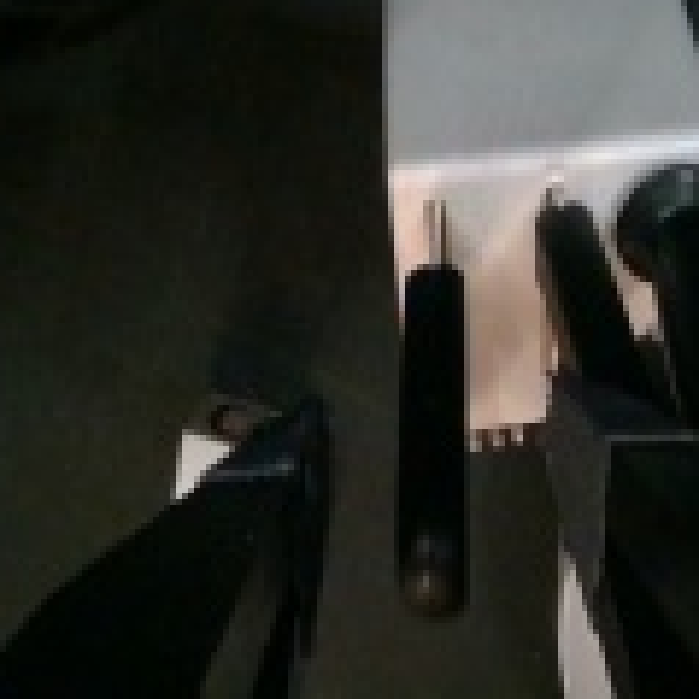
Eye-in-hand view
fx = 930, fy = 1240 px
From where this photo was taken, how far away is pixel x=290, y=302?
342 mm
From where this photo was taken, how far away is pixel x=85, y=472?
363 mm
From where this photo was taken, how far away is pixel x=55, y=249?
350 mm
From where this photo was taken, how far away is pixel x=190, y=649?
83 mm
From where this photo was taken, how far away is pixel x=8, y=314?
357 mm
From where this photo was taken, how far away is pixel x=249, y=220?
339 mm
